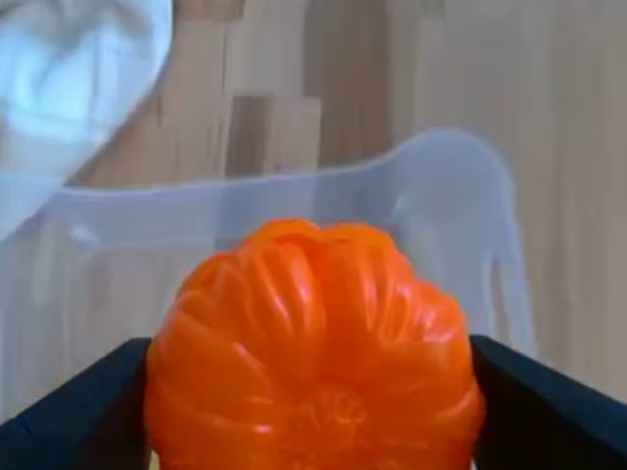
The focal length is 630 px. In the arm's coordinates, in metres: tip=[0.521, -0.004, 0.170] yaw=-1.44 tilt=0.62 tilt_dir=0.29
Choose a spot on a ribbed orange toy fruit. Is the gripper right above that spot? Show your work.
Ribbed orange toy fruit: pixel (313, 415)
Going straight down, the gripper lands at: (314, 363)
Offset right in the image ≈ 0.000 m
Offset up in the image ≈ -0.009 m
Image right, in the arm's axes = (cos(yaw), sin(yaw)) = (cos(-1.44), sin(-1.44)) = (0.130, -0.991)
Image up, in the arm's axes = (-sin(yaw), cos(yaw)) = (0.991, 0.130)
Move = offset right × image right + offset up × image up = 0.000 × (0.130, -0.991) + (-0.009) × (0.991, 0.130) = (-0.009, -0.001) m
Goal = tip + move = (0.521, -0.004) + (-0.009, -0.001) = (0.512, -0.005) m
Distance to move = √((-0.009)² + (-0.001)²) = 0.009 m
Lined up (within 0.02 m)? 0.009 < 0.02, so yes
